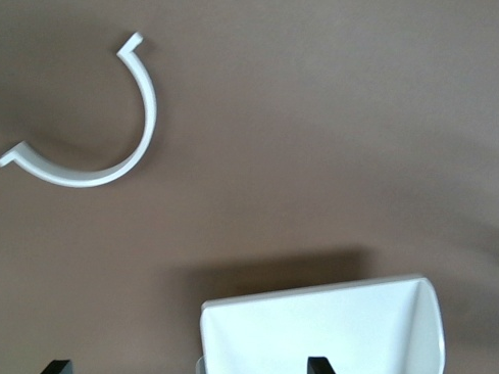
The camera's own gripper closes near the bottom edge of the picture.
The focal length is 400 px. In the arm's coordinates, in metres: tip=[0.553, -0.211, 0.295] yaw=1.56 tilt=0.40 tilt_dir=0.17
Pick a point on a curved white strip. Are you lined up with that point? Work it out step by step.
Curved white strip: at (61, 176)
Spot straight below the gripper: (185, 146)
Error right in the picture ≈ -0.134 m
Error up in the picture ≈ -0.022 m
Picture right, in the arm's axes = (cos(yaw), sin(yaw)) = (cos(1.56), sin(1.56)) = (0.011, 1.000)
Picture up, in the arm's axes = (-sin(yaw), cos(yaw)) = (-1.000, 0.011)
Move = error right * picture right + error up * picture up = -0.134 * (0.011, 1.000) + (-0.022) * (-1.000, 0.011) = (0.021, -0.134) m
New position = tip + move = (0.553, -0.211) + (0.021, -0.134) = (0.574, -0.345) m
Length of the move = sqrt(0.021^2 + (-0.134)^2) = 0.136 m
Lined up (within 0.02 m)? 0.136 >= 0.02, so no
